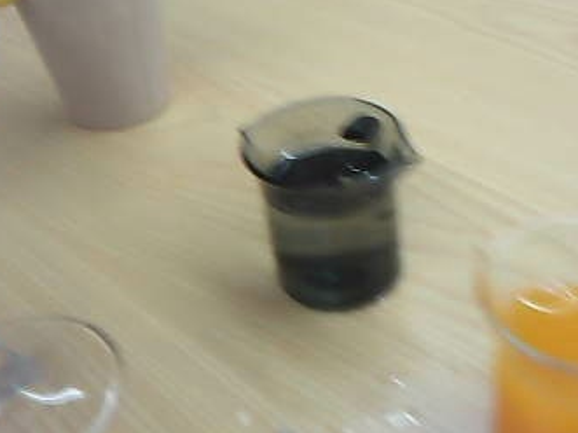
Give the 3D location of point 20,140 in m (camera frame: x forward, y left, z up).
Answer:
(0.421, 0.135, 0.039)

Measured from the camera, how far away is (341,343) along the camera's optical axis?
0.944 ft

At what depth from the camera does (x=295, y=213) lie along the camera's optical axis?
0.919ft

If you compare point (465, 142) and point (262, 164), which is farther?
point (465, 142)

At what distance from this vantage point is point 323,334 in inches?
11.49

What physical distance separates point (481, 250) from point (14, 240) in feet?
0.649

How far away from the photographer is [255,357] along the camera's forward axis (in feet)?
0.945

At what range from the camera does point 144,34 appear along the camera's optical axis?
0.394 meters

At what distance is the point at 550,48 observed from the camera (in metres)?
0.440

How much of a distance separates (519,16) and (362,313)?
0.266 m

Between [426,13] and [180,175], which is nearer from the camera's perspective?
[180,175]

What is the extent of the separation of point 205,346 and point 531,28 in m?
0.288

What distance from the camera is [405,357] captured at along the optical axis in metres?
0.279

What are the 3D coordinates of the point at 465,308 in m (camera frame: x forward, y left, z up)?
(0.293, -0.065, -0.034)

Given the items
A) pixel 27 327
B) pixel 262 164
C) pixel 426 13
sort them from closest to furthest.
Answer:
pixel 262 164
pixel 27 327
pixel 426 13

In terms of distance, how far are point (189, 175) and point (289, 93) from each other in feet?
0.273

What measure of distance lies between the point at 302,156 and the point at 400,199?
0.223ft

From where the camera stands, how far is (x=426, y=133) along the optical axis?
0.387 m

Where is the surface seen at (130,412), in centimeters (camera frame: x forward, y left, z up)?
(27.7, 5.2, -6.5)

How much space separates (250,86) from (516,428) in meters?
0.263

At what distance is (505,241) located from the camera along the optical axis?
31.8cm

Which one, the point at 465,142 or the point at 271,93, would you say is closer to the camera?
the point at 465,142

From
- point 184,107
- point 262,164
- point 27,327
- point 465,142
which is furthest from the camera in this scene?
point 184,107
